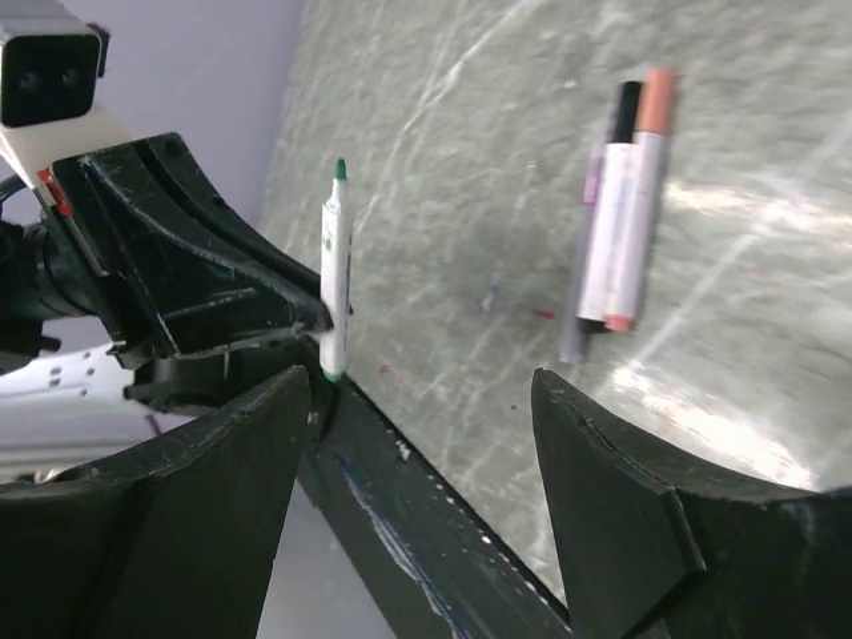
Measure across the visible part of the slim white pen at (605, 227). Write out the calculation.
Actual size ≈ 11.7 cm
Opposite edges: (589, 320), (631, 81)
Apparent size = √((631 - 589)² + (320 - 81)²) = 243 px
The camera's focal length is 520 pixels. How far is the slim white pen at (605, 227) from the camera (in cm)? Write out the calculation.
Depth = focal length × actual size / apparent size = 520 × 11.7 / 243 = 25.0 cm
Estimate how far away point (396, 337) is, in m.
0.412
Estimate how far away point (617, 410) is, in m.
0.248
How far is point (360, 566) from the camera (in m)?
0.409
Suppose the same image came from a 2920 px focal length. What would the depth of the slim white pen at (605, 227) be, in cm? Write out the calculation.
Depth = focal length × actual size / apparent size = 2920 × 11.7 / 243 = 140.6 cm
